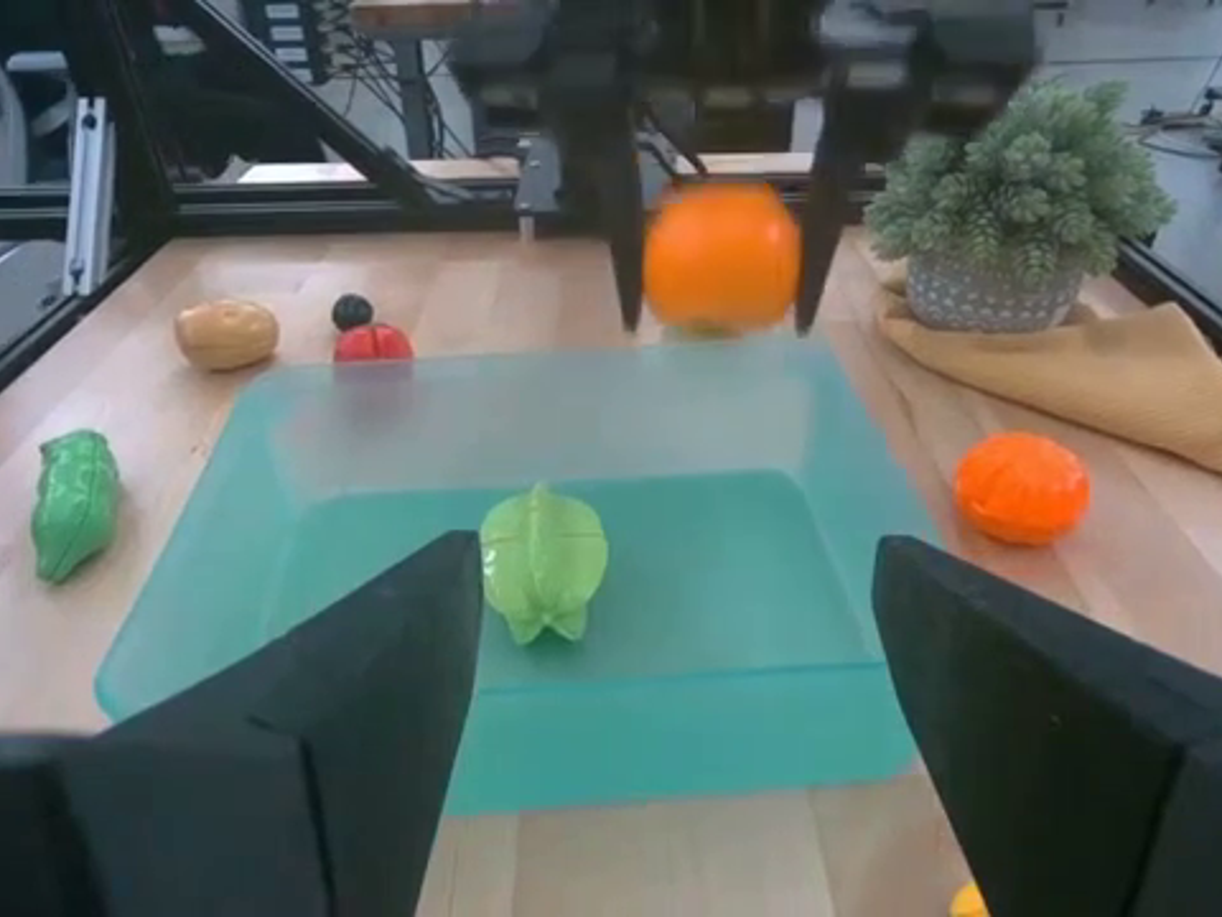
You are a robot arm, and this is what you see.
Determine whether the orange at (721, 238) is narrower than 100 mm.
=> Yes
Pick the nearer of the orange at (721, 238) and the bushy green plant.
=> The orange is nearer the lens.
